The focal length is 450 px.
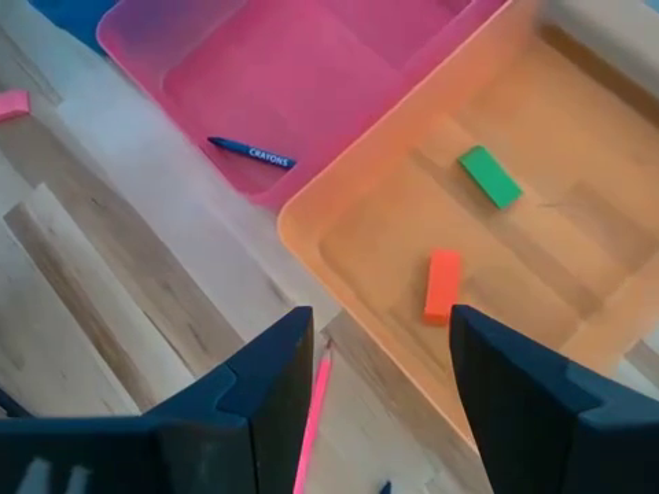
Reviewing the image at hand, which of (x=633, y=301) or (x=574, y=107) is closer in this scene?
(x=633, y=301)

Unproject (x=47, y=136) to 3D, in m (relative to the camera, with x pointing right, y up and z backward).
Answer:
(-0.239, 0.094, -0.382)

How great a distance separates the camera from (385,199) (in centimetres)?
32.6

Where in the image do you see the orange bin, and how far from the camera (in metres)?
(613,275), 0.290 metres

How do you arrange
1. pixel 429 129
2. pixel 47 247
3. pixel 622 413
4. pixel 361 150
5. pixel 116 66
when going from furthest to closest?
pixel 116 66 > pixel 47 247 > pixel 429 129 > pixel 361 150 > pixel 622 413

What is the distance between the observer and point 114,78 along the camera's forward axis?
38.4 cm

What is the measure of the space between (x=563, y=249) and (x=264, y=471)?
0.959 ft

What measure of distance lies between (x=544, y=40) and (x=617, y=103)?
0.236 ft

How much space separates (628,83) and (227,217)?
0.31 m

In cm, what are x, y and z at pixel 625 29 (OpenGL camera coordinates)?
(19.3, 14.2, -28.2)

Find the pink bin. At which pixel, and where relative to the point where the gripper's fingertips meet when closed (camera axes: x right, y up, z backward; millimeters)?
(309, 69), offset (-30, 162, -250)

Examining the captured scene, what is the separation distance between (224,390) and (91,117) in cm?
38.8

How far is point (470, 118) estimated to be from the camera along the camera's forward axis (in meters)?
0.33

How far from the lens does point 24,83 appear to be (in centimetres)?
39.8

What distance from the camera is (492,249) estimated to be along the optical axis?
30.7 cm

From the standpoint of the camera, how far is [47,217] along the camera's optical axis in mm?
365

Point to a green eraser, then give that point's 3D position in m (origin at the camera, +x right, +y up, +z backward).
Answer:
(489, 177), at (0.113, 0.049, -0.309)

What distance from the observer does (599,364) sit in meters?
0.26

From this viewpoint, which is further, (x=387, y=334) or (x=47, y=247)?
(x=47, y=247)

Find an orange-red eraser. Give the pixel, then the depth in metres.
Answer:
(442, 284), 0.298 metres

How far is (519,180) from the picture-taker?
31.3 cm

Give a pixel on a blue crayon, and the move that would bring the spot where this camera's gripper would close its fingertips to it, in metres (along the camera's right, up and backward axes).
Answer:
(250, 153), offset (-0.075, 0.091, -0.235)
